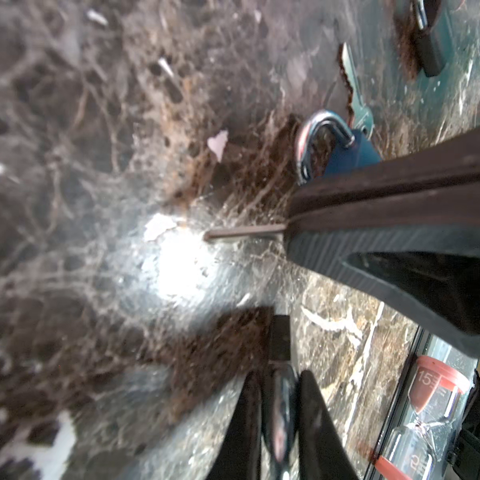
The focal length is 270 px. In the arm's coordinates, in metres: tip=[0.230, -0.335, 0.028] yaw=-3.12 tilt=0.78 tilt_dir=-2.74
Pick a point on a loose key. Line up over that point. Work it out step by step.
Loose key: pixel (355, 95)
Spot straight below the gripper: (250, 364)
Offset right in the image: about 0.059 m
Offset up in the image: about 0.100 m
Image right, in the arm's axes = (cos(yaw), sin(yaw)) = (cos(-3.12), sin(-3.12)) = (-1.000, -0.022)
Image up, in the arm's axes = (-sin(yaw), cos(yaw)) = (0.022, -1.000)
Move = offset right * image right + offset up * image up = 0.059 * (-1.000, -0.022) + 0.100 * (0.022, -1.000) = (-0.057, -0.101) m
Target = tip + move = (0.230, -0.335) + (-0.057, -0.101) = (0.173, -0.436) m
Distance to move = sqrt((-0.057)^2 + (-0.101)^2) = 0.116 m
Already lined up (within 0.02 m)? 0.116 >= 0.02, so no
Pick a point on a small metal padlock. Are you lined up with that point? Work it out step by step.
Small metal padlock: pixel (280, 399)
Spot straight below the gripper: (250, 364)
Offset right in the image: about -0.009 m (as if seen from straight overhead; perspective puts the point's pixel right of the landing spot)
Offset up in the image: about 0.008 m (as if seen from straight overhead; perspective puts the point's pixel below the landing spot)
Image right, in the arm's axes = (cos(yaw), sin(yaw)) = (cos(-3.12), sin(-3.12)) = (-1.000, -0.022)
Image up, in the arm's axes = (-sin(yaw), cos(yaw)) = (0.022, -1.000)
Move = offset right * image right + offset up * image up = -0.009 * (-1.000, -0.022) + 0.008 * (0.022, -1.000) = (0.009, -0.008) m
Target = tip + move = (0.230, -0.335) + (0.009, -0.008) = (0.239, -0.343) m
Distance to move = sqrt(0.009^2 + (-0.008)^2) = 0.012 m
Lined up (within 0.02 m)? 0.012 < 0.02, so yes
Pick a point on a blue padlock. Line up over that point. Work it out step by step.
Blue padlock: pixel (336, 153)
Spot straight below the gripper: (250, 364)
Offset right in the image: about 0.044 m
Offset up in the image: about 0.076 m
Image right, in the arm's axes = (cos(yaw), sin(yaw)) = (cos(-3.12), sin(-3.12)) = (-1.000, -0.022)
Image up, in the arm's axes = (-sin(yaw), cos(yaw)) = (0.022, -1.000)
Move = offset right * image right + offset up * image up = 0.044 * (-1.000, -0.022) + 0.076 * (0.022, -1.000) = (-0.042, -0.077) m
Target = tip + move = (0.230, -0.335) + (-0.042, -0.077) = (0.188, -0.412) m
Distance to move = sqrt((-0.042)^2 + (-0.077)^2) = 0.088 m
Already lined up (within 0.02 m)? 0.088 >= 0.02, so no
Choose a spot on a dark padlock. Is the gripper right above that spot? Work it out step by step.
Dark padlock: pixel (428, 45)
Spot straight below the gripper: (250, 364)
Offset right in the image: about 0.116 m
Offset up in the image: about 0.132 m
Image right, in the arm's axes = (cos(yaw), sin(yaw)) = (cos(-3.12), sin(-3.12)) = (-1.000, -0.022)
Image up, in the arm's axes = (-sin(yaw), cos(yaw)) = (0.022, -1.000)
Move = offset right * image right + offset up * image up = 0.116 * (-1.000, -0.022) + 0.132 * (0.022, -1.000) = (-0.113, -0.135) m
Target = tip + move = (0.230, -0.335) + (-0.113, -0.135) = (0.117, -0.470) m
Distance to move = sqrt((-0.113)^2 + (-0.135)^2) = 0.176 m
Lined up (within 0.02 m)? 0.176 >= 0.02, so no
